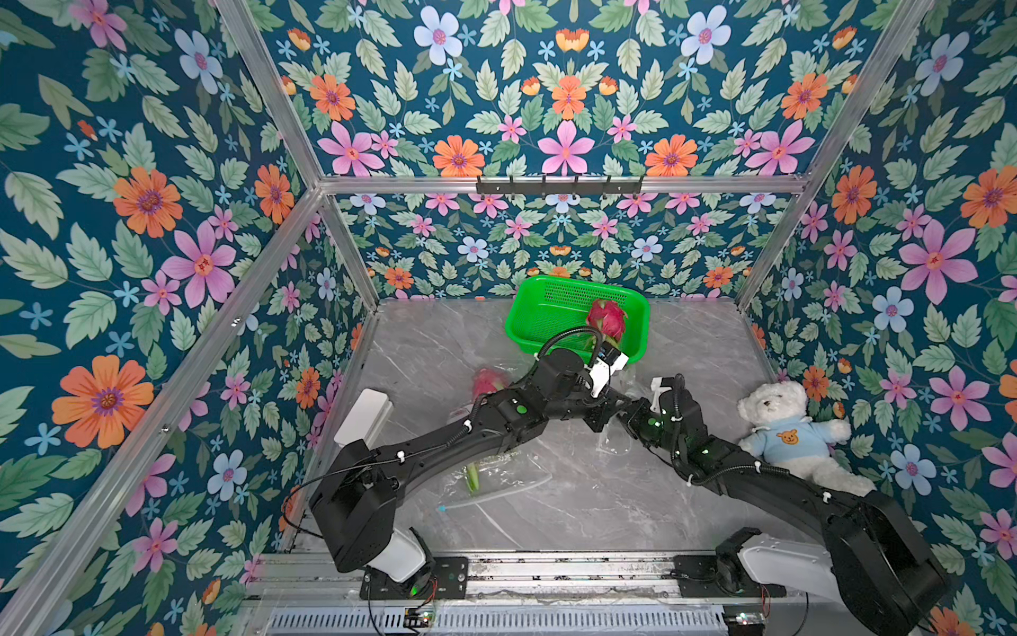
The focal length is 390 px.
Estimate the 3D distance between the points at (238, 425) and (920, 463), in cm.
126.4
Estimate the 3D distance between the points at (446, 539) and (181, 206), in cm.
75.3
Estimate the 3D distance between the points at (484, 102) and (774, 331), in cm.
96.9
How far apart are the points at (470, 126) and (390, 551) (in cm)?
82.8
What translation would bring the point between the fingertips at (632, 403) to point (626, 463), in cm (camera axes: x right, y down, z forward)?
2.8, 16.9, 17.1
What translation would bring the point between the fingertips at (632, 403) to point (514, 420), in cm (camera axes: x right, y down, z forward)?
-21.1, -0.3, -16.4
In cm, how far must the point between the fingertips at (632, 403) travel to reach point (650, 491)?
26.7
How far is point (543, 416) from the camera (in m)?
0.598
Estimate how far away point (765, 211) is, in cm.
101.6
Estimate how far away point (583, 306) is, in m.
1.176
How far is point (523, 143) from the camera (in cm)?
88.1
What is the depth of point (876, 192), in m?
0.780
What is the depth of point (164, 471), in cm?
58.7
